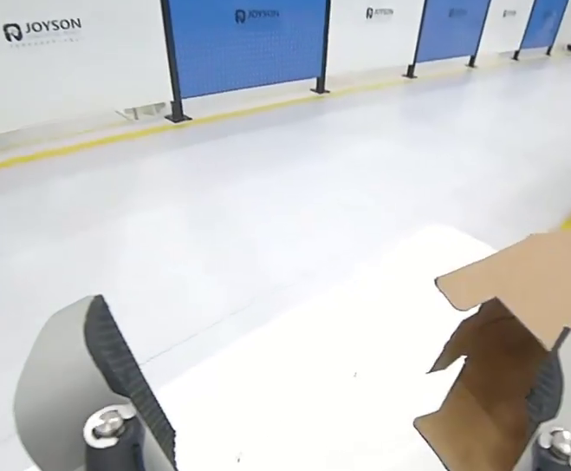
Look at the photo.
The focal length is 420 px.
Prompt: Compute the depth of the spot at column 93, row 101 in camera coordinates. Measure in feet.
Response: 9.1

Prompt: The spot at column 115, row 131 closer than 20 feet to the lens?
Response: yes

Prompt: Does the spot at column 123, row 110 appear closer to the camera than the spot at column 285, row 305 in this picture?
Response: no

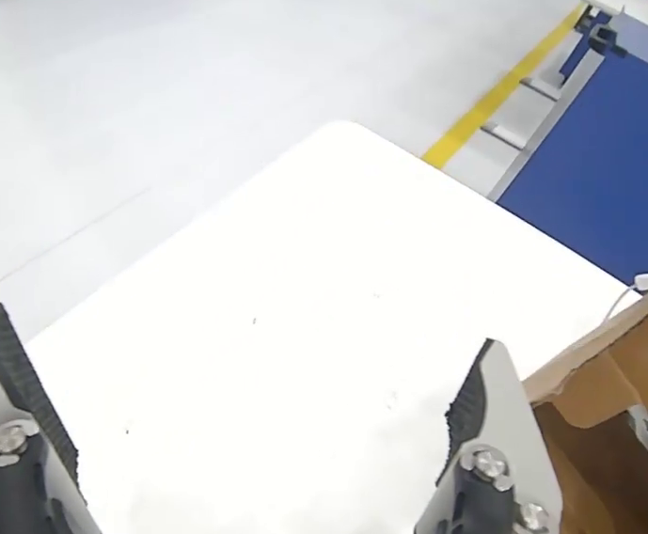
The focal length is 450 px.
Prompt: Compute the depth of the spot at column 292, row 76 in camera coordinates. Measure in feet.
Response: 7.4

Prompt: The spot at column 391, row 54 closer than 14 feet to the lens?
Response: yes

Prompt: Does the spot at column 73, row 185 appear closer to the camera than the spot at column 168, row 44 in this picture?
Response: yes

